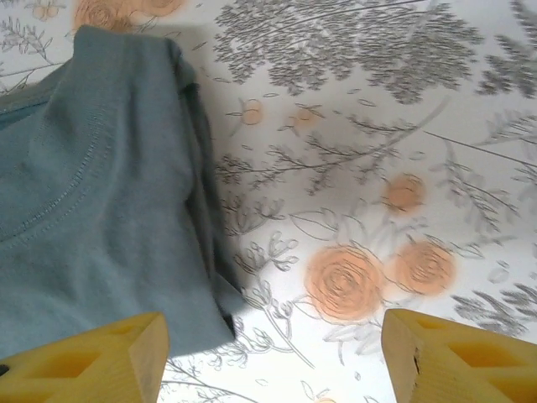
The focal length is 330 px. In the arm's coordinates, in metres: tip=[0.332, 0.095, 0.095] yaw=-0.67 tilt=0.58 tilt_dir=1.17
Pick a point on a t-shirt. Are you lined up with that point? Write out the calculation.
T-shirt: pixel (112, 226)
Where the gripper would land: (300, 286)
Gap right in the image: about -0.079 m
Gap up in the image: about 0.032 m
Image right, in the arm's axes = (cos(yaw), sin(yaw)) = (cos(-0.67), sin(-0.67)) = (0.784, -0.621)
Image up, in the arm's axes = (-sin(yaw), cos(yaw)) = (0.621, 0.784)
Move = gap right * image right + gap up * image up = -0.079 * (0.784, -0.621) + 0.032 * (0.621, 0.784) = (-0.042, 0.074) m
New position = tip + move = (0.332, 0.095) + (-0.042, 0.074) = (0.290, 0.169) m
Length of the move = sqrt((-0.042)^2 + 0.074^2) = 0.085 m
Lined up (within 0.02 m)? 0.085 >= 0.02, so no
